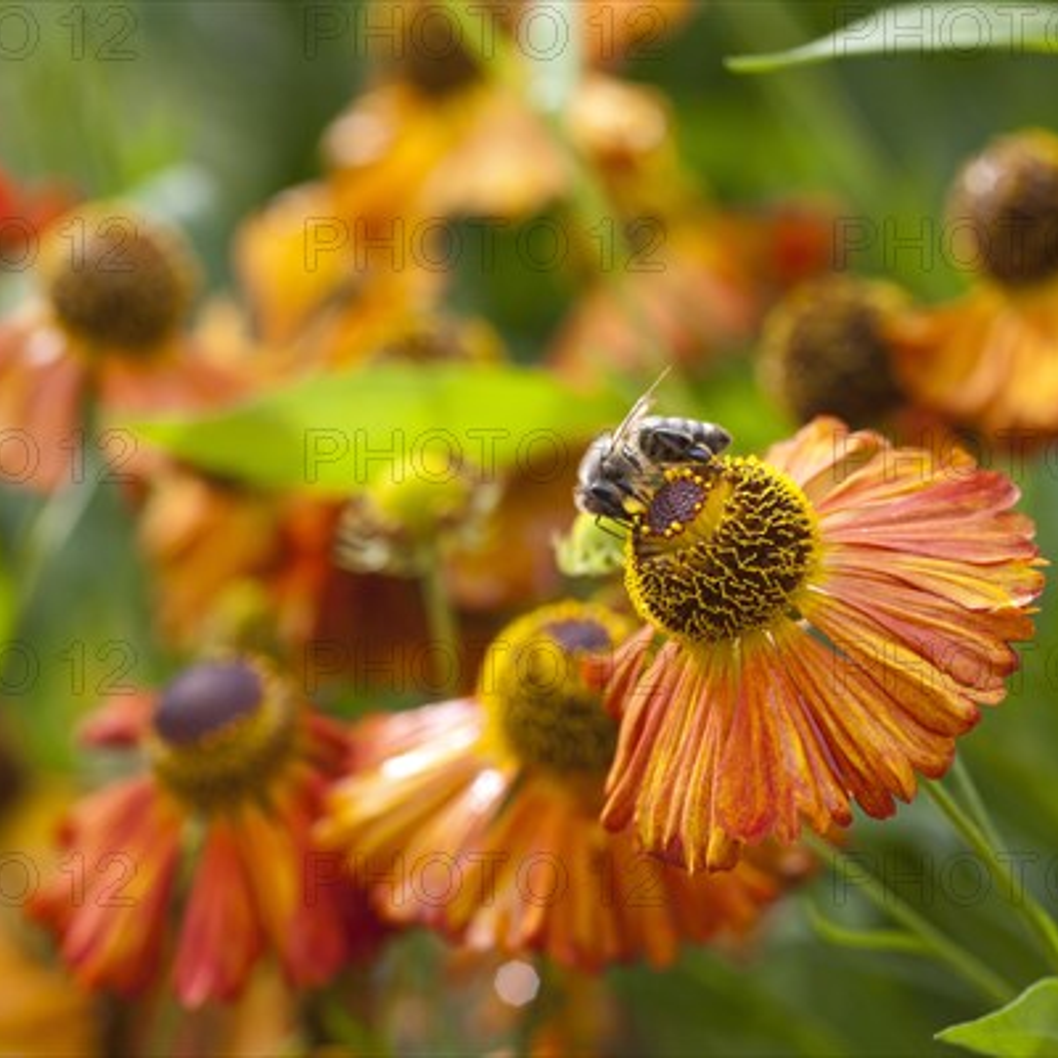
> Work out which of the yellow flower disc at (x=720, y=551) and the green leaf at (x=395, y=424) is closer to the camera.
The yellow flower disc
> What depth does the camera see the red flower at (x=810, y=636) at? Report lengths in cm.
28.7 centimetres
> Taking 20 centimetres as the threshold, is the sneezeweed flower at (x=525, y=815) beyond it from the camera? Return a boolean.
True
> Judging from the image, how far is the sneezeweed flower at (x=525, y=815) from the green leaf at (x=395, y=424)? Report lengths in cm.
4.1 centimetres
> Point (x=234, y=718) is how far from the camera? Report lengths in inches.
13.1 inches
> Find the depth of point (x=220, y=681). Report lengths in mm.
336 millimetres
